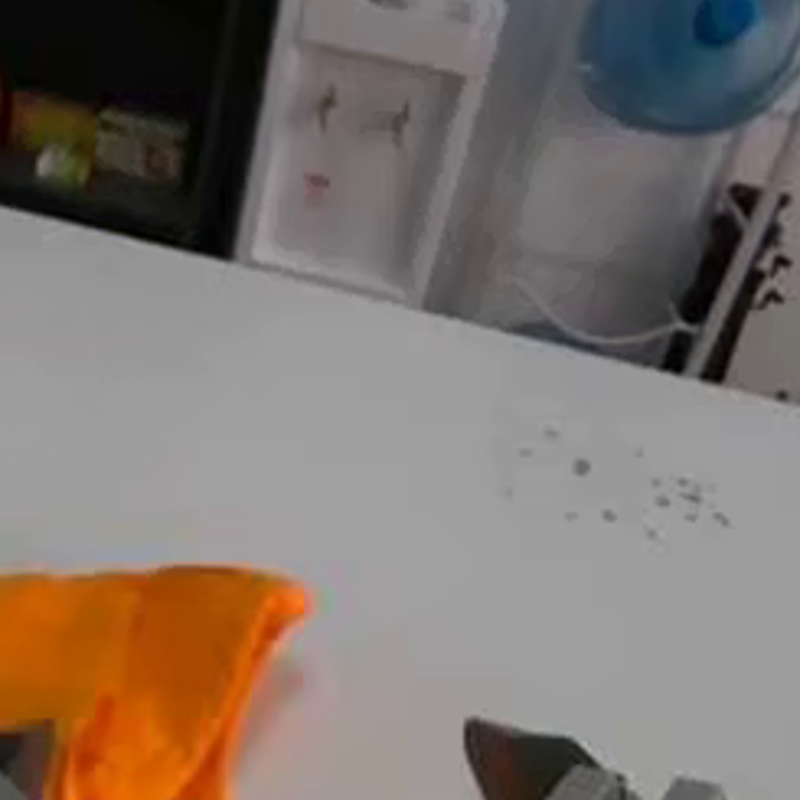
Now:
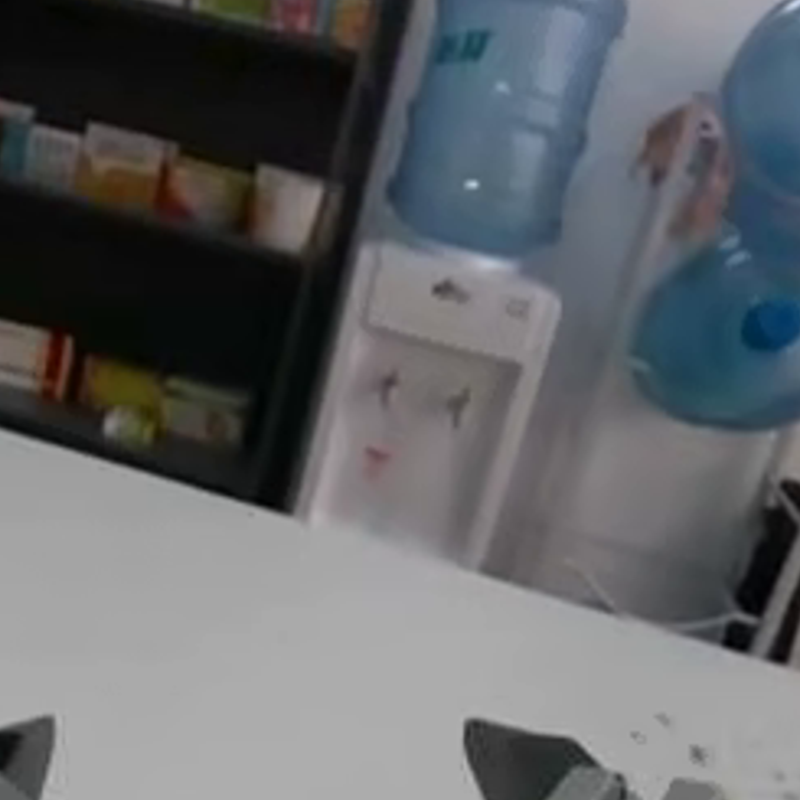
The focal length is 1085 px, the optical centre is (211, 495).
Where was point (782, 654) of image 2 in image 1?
[720, 363]
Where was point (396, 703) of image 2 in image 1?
[301, 436]
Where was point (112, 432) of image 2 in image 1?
[46, 174]
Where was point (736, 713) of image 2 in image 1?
[633, 425]
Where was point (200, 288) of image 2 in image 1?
[128, 7]
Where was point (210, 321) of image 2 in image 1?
[141, 44]
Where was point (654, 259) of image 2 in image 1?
out of view
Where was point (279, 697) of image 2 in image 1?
[185, 437]
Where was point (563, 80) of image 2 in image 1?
out of view
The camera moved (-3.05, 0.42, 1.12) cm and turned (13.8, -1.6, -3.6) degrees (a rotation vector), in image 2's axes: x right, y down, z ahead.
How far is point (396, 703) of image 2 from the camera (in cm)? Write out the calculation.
In image 1: (301, 436)
Lens distortion: small
With the camera's turn undone = (301, 436) rotated by (-13.8, 1.6, 3.6) degrees = (329, 707)
Parallax in x = 329 - 396 = -67 px
Pixels from centre = 329 - 211 = 118 px
Depth = (focal length × move right - pixels from centre × move ahead) / parallax = (1085 × (-3.05) - 118 × 1.12) / (-67) = (-3309.25 - 132.16) / (-67) = -3441.41 / (-67) = 51.4 cm
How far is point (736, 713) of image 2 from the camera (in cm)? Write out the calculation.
In image 1: (633, 425)
Lens distortion: small
With the camera's turn undone = (633, 425) rotated by (-13.8, 1.6, 3.6) degrees = (671, 718)
Parallax in x = 671 - 736 = -65 px
Pixels from centre = 671 - 211 = 460 px
Depth = (focal length × move right - pixels from centre × move ahead) / parallax = (1085 × (-3.05) - 460 × 1.12) / (-65) = (-3309.25 - 515.2) / (-65) = -3824.45 / (-65) = 58.8 cm
